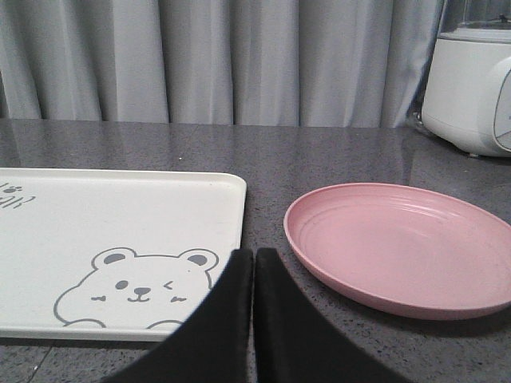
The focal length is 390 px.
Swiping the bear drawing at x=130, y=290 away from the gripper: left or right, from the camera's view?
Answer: Left
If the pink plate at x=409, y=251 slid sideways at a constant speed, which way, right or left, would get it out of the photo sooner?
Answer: Right
